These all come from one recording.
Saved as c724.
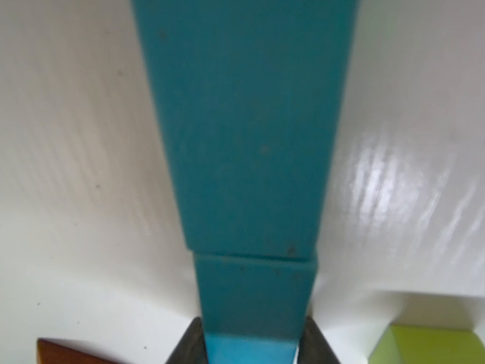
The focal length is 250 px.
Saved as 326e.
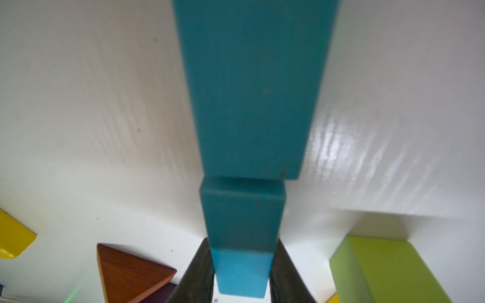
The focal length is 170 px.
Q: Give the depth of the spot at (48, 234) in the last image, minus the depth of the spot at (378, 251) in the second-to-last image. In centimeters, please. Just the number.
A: 4.9
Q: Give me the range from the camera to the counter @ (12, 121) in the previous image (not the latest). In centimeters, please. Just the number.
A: 6.1
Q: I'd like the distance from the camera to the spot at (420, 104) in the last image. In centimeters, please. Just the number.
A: 4.8
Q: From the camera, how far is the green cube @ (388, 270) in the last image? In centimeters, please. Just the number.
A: 7.4
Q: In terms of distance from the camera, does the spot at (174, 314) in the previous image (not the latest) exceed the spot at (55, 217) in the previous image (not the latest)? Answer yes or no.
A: yes
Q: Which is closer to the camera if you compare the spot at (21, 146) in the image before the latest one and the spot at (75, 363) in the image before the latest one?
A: spot at (21, 146) in the image before the latest one
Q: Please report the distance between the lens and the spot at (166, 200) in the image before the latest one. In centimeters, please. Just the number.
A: 6.8
